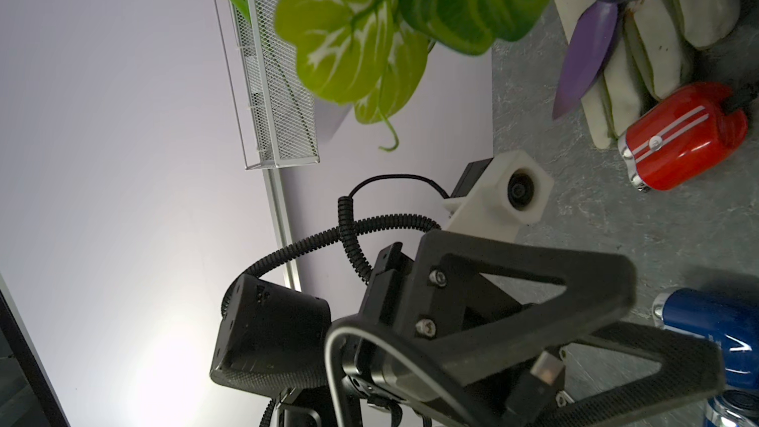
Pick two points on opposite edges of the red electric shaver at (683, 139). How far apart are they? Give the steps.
Actual span ≈ 5.3 cm
Opposite edges: (662, 102), (702, 172)
Apparent span = √((702 − 662)² + (172 − 102)²) = 81 px
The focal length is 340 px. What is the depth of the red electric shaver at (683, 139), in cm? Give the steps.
Depth = focal length × actual span ÷ apparent span = 340 × 5.3 ÷ 81 = 22.2 cm
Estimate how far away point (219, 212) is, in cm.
62.8
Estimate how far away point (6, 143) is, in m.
0.578
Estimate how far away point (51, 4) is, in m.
0.523
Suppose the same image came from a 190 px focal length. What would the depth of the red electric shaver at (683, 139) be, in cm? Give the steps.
Depth = focal length × actual span ÷ apparent span = 190 × 5.3 ÷ 81 = 12.4 cm
